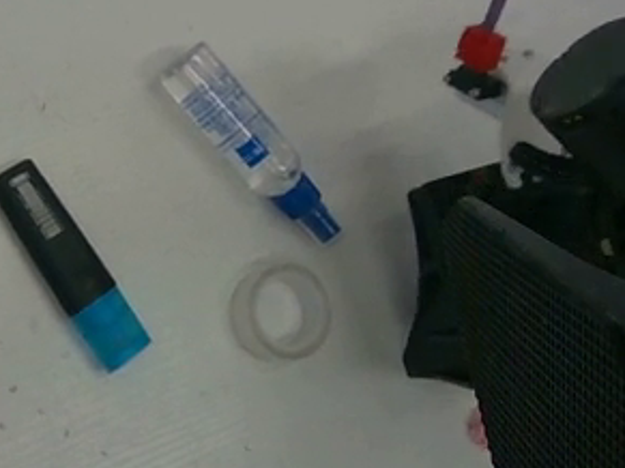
**In three-dimensional space, how far apart are the blue highlighter at pixel [69, 267] and the tube at pixel [250, 142]?**
5 inches.

**What does the blue highlighter measure across?**
1 inch.

**Tell me the actual length of the blue highlighter.**
4 inches.

